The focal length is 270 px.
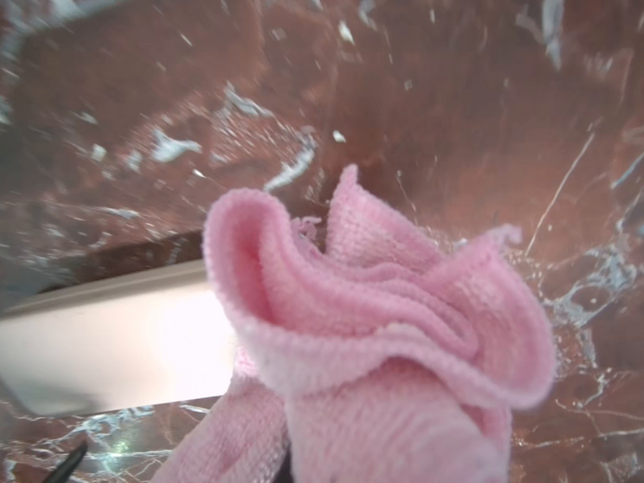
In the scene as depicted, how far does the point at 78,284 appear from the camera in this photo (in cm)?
18.0

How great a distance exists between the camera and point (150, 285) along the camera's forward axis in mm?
147

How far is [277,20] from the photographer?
11.9 centimetres

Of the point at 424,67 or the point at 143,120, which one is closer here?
the point at 424,67

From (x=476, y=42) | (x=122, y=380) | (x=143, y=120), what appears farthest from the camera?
(x=122, y=380)

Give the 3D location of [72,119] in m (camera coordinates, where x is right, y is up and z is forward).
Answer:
(-0.126, 0.058, 0.144)

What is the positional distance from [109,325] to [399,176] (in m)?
0.17

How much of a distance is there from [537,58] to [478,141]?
0.124ft

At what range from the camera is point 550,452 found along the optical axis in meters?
0.19

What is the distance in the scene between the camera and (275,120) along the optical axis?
0.438ft

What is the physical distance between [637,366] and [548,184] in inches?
5.38

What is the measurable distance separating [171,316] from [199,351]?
23 millimetres

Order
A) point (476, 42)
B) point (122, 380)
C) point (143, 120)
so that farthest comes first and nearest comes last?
point (122, 380) > point (143, 120) > point (476, 42)

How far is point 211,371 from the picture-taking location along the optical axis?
0.503ft

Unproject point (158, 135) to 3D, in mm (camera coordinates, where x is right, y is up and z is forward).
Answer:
(-82, 50, 142)

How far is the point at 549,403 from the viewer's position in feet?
0.58

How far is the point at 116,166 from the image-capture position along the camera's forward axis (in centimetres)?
15.0

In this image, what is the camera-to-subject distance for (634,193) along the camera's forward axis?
126mm

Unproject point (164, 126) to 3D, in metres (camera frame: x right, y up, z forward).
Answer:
(-0.078, 0.054, 0.140)

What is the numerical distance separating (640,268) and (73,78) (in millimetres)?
308

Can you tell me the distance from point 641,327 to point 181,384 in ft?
0.89

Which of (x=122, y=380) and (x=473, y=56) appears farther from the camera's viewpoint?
(x=122, y=380)
